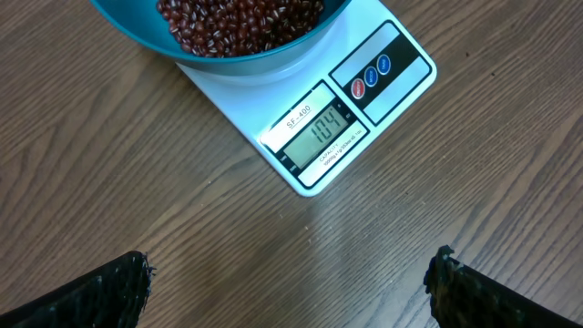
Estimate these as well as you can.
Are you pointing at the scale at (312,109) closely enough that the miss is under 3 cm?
yes

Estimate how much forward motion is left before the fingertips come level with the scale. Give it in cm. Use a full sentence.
Along where the gripper points, the separation between its tips and the scale is 15.2 cm.

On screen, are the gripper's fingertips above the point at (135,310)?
Yes.

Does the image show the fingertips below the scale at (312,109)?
Yes.

